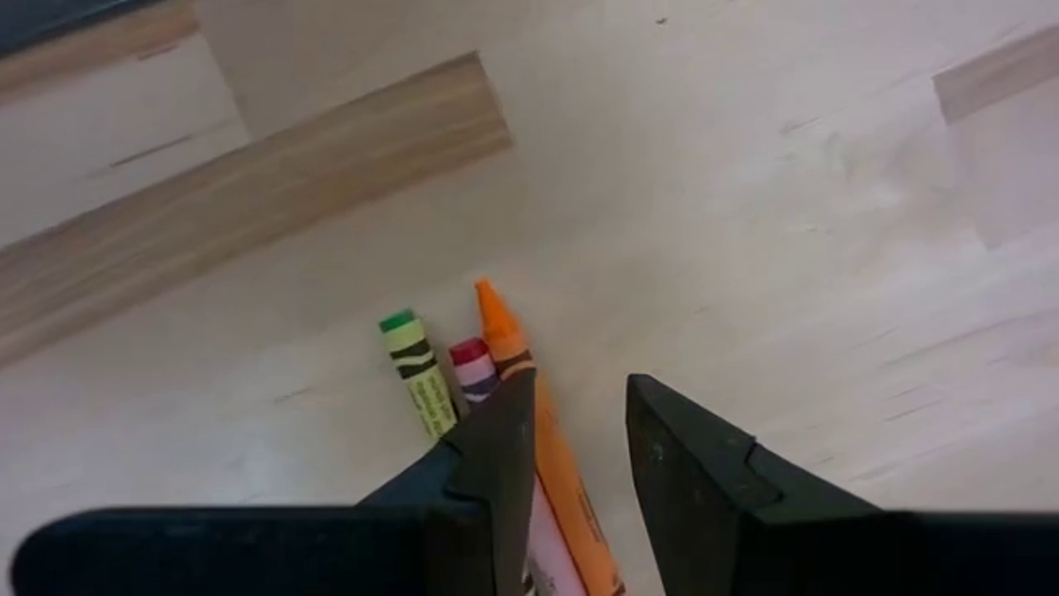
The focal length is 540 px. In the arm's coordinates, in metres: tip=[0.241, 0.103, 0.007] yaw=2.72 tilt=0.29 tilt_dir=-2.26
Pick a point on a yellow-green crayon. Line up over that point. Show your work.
Yellow-green crayon: pixel (414, 356)
Spot straight below the gripper: (572, 380)
Gap right in the picture ≈ -0.036 m
Gap up in the picture ≈ 0.007 m
Picture right, in the arm's axes = (cos(yaw), sin(yaw)) = (cos(2.72), sin(2.72)) = (-0.912, 0.409)
Picture up, in the arm's axes = (-sin(yaw), cos(yaw)) = (-0.409, -0.912)
Move = gap right × picture right + gap up × picture up = -0.036 × (-0.912, 0.409) + 0.007 × (-0.409, -0.912) = (0.030, -0.021) m
Goal = tip + move = (0.241, 0.103) + (0.030, -0.021) = (0.271, 0.082) m
Distance to move = √(0.030² + (-0.021)²) = 0.037 m
Lined up already (within 0.02 m)? 0.037 ≥ 0.02, so no
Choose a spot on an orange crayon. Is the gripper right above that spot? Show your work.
Orange crayon: pixel (508, 350)
Spot straight below the gripper: (572, 380)
Gap right in the picture ≈ -0.014 m
Gap up in the picture ≈ 0.008 m
Picture right, in the arm's axes = (cos(yaw), sin(yaw)) = (cos(2.72), sin(2.72)) = (-0.912, 0.409)
Picture up, in the arm's axes = (-sin(yaw), cos(yaw)) = (-0.409, -0.912)
Move = gap right × picture right + gap up × picture up = -0.014 × (-0.912, 0.409) + 0.008 × (-0.409, -0.912) = (0.009, -0.013) m
Goal = tip + move = (0.241, 0.103) + (0.009, -0.013) = (0.250, 0.090) m
Distance to move = √(0.009² + (-0.013)²) = 0.016 m
Lined up (within 0.02 m)? 0.016 < 0.02, so yes
